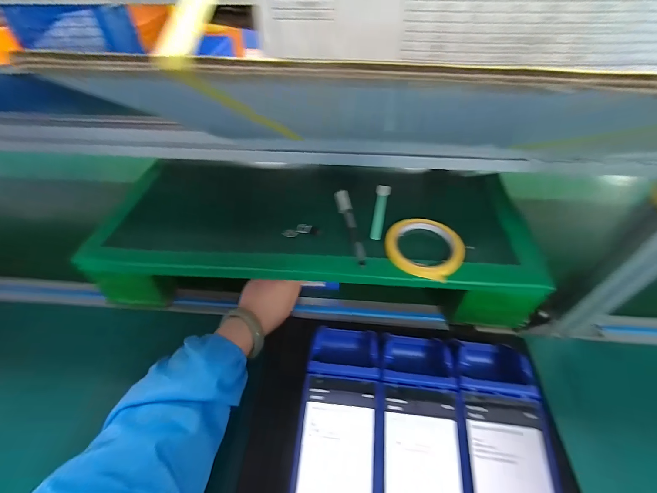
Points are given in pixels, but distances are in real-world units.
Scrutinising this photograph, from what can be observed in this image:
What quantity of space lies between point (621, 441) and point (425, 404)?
880mm

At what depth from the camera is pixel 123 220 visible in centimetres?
42.5

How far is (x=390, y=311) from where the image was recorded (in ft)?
1.56

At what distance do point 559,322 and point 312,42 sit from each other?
0.44 metres

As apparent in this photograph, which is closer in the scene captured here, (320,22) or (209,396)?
(320,22)

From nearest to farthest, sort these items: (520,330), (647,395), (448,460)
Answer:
1. (448,460)
2. (520,330)
3. (647,395)

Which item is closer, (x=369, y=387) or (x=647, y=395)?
(x=369, y=387)

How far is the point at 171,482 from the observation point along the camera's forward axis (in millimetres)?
253

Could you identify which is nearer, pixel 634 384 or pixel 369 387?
pixel 369 387

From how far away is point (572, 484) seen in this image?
298 millimetres

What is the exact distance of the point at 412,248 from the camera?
1.993 ft

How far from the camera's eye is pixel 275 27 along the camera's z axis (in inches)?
8.28

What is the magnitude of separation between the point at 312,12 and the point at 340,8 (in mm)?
19

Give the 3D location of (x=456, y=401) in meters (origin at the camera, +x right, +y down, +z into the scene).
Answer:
(0.135, 0.163, 0.316)

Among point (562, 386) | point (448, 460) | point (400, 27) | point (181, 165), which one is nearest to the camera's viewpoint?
point (400, 27)

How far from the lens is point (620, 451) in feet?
2.58

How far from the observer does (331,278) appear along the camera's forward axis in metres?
0.39

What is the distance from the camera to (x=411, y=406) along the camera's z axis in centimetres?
31.7

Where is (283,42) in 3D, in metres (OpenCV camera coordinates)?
(-0.032, -0.146, 0.216)

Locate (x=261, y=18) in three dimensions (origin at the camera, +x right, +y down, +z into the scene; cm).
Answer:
(-4.6, -15.7, 20.7)

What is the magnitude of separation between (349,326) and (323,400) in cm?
16.3

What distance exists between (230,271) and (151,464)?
20.5cm
